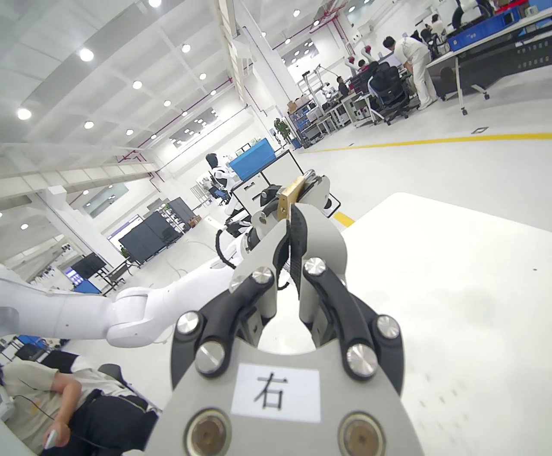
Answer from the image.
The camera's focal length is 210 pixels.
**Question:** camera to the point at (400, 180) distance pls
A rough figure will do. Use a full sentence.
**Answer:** Looking through the camera, the point at (400, 180) is about 7ft away.

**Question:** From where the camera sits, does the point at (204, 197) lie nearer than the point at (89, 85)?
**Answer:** no

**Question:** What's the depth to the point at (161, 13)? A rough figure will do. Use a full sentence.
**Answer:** The range from the camera to the point at (161, 13) is 10ft.

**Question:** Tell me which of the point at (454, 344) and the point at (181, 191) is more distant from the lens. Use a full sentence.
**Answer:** Measured from the camera, the farther of the point at (454, 344) and the point at (181, 191) is the point at (181, 191).

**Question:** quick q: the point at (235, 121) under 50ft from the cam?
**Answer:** yes

